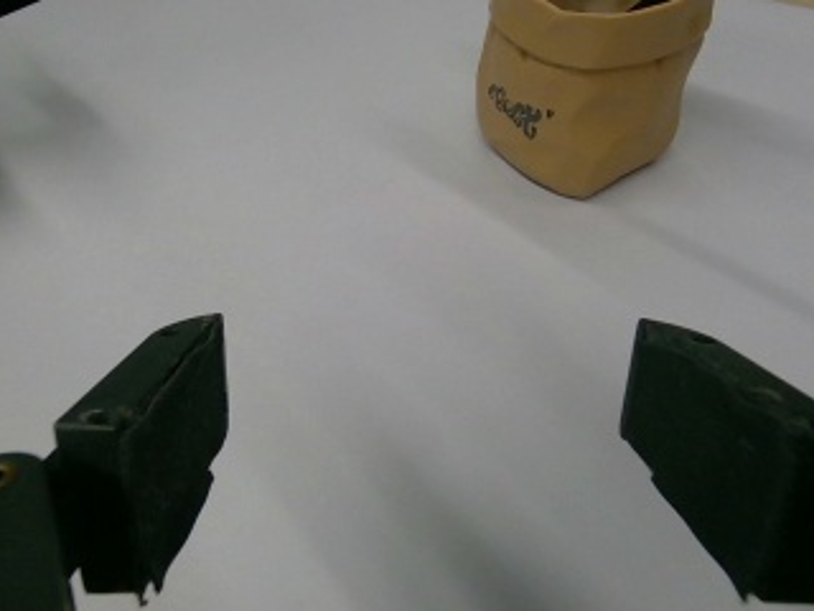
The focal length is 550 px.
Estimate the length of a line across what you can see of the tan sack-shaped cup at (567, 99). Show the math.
Physical span ≈ 7.6 cm
Edges: (479, 99), (680, 99)
Apparent span = 680 - 479 = 201 px
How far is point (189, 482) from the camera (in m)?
0.081
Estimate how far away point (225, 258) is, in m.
0.241
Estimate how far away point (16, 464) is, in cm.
6.4
